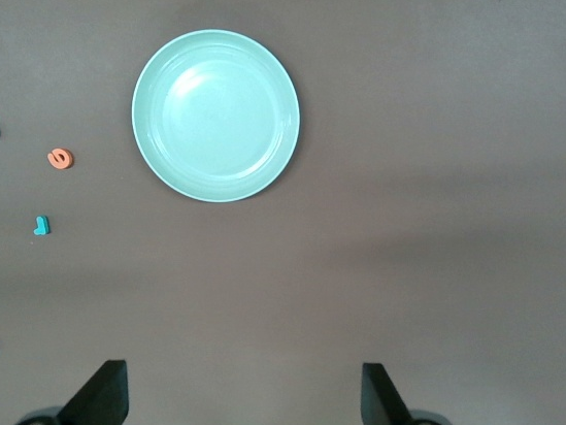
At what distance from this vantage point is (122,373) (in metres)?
0.142

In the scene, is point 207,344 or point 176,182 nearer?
point 176,182

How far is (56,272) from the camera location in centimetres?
54.8

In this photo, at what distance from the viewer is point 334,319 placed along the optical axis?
57.9cm

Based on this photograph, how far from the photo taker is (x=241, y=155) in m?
0.507

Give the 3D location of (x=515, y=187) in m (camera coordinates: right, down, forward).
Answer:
(0.309, -0.033, 0.534)

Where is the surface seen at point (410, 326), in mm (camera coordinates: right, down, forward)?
(188, 168, 585)

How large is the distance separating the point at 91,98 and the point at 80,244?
196mm

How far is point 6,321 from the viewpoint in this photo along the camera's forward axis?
566 mm

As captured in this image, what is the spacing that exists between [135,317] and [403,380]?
0.418 meters

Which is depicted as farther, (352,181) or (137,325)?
(137,325)

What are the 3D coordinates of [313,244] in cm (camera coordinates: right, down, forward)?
(4.2, 4.5, 54.7)

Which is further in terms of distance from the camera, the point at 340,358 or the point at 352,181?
the point at 340,358

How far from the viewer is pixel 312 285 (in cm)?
56.3

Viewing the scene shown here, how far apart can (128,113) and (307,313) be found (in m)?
0.361

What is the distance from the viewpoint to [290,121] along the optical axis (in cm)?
48.7

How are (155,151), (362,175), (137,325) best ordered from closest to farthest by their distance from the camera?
1. (155,151)
2. (362,175)
3. (137,325)

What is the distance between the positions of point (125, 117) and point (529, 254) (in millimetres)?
574

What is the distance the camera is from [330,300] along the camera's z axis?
0.570 m

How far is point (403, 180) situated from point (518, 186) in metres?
0.155

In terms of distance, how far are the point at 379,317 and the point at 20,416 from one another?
588mm

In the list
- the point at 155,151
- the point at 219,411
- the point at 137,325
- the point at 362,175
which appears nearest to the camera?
the point at 155,151

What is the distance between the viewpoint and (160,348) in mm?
584
